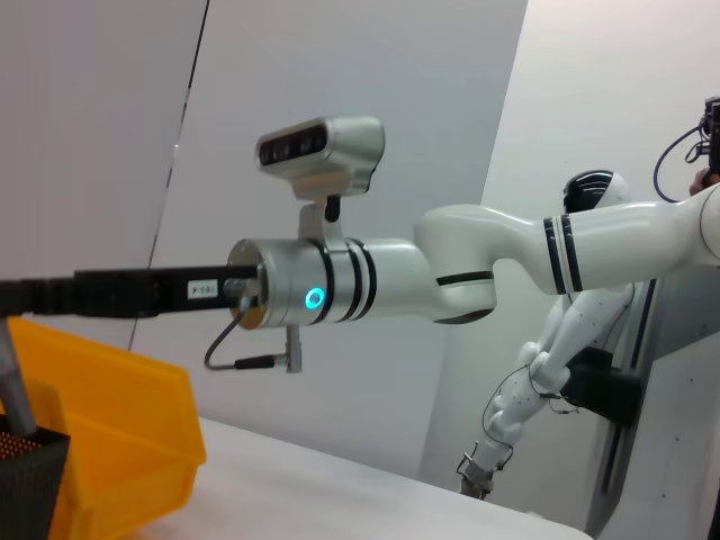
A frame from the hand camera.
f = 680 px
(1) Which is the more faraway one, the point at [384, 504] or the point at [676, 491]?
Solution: The point at [676, 491].
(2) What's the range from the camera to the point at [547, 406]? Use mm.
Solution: 2464 mm.
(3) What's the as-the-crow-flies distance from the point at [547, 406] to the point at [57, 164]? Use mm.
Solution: 2012 mm.
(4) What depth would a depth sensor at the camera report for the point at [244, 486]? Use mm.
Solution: 661 mm.
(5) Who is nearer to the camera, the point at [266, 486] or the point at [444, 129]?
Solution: The point at [266, 486].
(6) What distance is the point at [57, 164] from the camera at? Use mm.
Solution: 874 mm.
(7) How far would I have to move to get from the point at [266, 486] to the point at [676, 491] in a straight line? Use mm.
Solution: 1575 mm.
